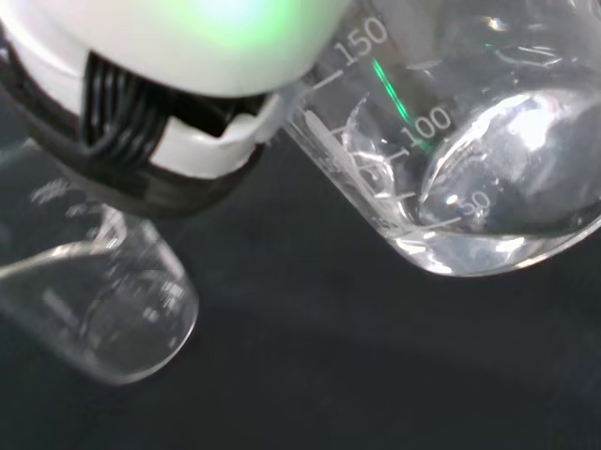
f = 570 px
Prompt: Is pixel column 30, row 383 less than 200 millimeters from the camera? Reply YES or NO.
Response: NO

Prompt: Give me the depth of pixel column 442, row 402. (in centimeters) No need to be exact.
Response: Roughly 24 centimeters from the viewpoint.

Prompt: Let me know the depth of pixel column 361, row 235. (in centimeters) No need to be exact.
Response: The camera is 29 centimeters from pixel column 361, row 235.

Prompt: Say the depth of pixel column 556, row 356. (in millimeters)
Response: Approximately 239 millimeters.

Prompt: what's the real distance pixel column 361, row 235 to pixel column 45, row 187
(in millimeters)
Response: 208 millimeters

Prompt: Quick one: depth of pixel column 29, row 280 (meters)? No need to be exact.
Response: I'd say 0.32 meters.

